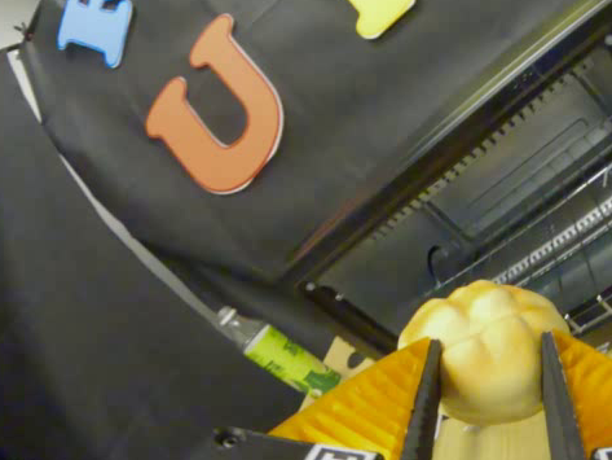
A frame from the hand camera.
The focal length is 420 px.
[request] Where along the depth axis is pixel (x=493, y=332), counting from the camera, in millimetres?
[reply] 128 mm
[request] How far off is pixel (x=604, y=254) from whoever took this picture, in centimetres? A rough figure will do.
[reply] 23 cm
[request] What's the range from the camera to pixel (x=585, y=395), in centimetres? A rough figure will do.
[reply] 8 cm
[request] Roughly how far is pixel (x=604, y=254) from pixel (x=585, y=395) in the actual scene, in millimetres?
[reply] 198 mm
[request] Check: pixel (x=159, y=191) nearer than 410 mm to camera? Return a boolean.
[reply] False
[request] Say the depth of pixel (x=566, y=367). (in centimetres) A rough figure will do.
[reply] 10 cm
